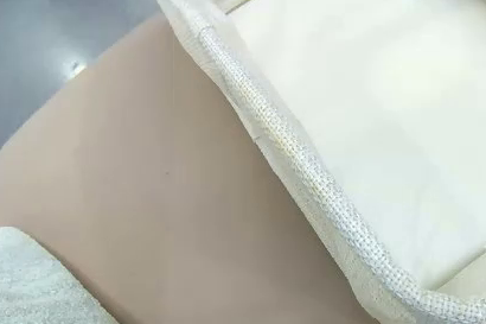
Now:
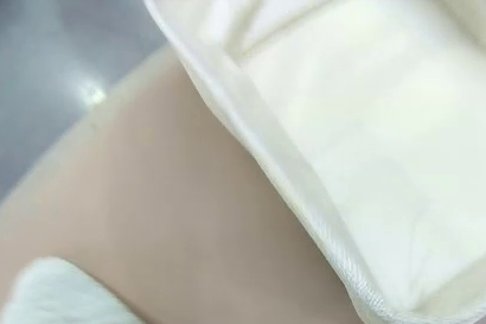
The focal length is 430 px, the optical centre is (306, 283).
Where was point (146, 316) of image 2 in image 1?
[104, 296]
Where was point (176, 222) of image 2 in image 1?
[141, 188]
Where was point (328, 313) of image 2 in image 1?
[315, 297]
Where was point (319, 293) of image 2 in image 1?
[305, 273]
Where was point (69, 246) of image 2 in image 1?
[24, 216]
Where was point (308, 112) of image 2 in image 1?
[299, 66]
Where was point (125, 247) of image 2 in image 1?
[83, 216]
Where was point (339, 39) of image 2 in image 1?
out of view
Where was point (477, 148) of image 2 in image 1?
out of view
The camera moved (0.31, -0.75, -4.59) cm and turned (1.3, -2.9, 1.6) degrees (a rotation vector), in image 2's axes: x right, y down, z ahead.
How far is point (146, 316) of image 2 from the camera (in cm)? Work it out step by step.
Match in image 1: (104, 296)
Lens distortion: too large to triangulate
Estimated depth ≈ 32.1 cm
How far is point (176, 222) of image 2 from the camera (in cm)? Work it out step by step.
Match in image 1: (141, 188)
Lens distortion: too large to triangulate
Estimated depth ≈ 32.4 cm
